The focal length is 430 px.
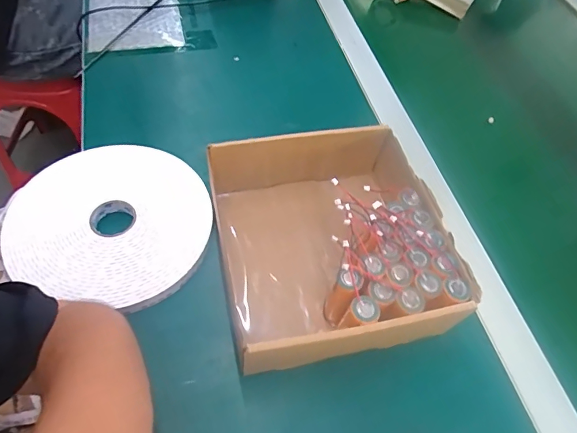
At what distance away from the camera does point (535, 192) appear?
0.81m

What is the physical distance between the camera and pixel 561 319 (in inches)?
30.49

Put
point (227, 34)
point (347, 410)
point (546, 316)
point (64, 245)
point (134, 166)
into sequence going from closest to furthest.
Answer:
point (347, 410), point (64, 245), point (134, 166), point (227, 34), point (546, 316)

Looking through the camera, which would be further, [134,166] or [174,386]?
[134,166]

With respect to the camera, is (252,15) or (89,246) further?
(252,15)

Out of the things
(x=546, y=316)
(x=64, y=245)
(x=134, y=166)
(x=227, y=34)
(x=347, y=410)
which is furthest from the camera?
(x=546, y=316)

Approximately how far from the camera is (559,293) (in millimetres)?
786

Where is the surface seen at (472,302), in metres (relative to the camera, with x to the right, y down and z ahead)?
(0.141, 0.066, 0.330)

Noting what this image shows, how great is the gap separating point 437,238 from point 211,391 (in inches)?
8.81

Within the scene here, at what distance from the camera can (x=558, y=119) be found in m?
0.79

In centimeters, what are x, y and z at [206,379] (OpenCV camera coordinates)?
(-6.7, 13.3, 34.8)

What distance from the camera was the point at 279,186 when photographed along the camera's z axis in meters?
0.46

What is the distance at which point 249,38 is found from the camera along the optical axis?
60.2cm

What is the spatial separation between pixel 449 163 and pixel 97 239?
0.69m

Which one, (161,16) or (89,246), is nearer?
(89,246)

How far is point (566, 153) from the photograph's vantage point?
778 mm

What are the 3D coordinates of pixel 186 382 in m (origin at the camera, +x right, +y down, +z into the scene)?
(-0.083, 0.135, 0.345)

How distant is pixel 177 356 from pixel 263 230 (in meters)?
0.14

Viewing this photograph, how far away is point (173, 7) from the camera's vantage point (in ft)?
2.05

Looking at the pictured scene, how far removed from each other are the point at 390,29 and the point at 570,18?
1.124 feet

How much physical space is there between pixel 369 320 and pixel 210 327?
141mm

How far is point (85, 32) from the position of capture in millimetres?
583

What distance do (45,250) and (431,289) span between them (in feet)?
1.10
